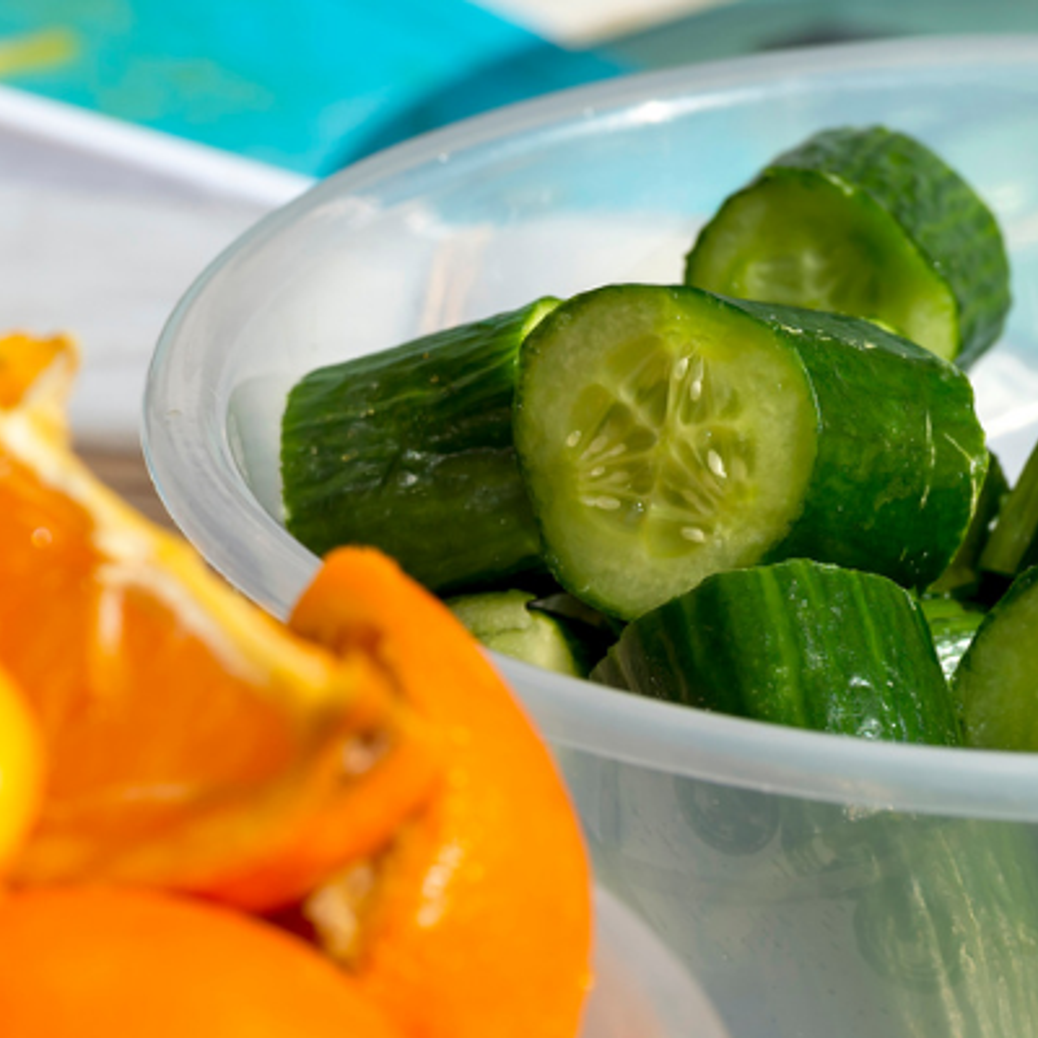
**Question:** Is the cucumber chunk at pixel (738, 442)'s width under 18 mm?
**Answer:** no

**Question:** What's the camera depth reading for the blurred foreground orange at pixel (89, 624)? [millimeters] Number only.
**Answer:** 210

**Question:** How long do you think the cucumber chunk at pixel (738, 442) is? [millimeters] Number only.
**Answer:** 60

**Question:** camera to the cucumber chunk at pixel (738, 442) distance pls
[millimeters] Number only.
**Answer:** 310

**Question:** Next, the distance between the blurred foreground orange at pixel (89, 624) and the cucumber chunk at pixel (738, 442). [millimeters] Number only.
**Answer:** 121

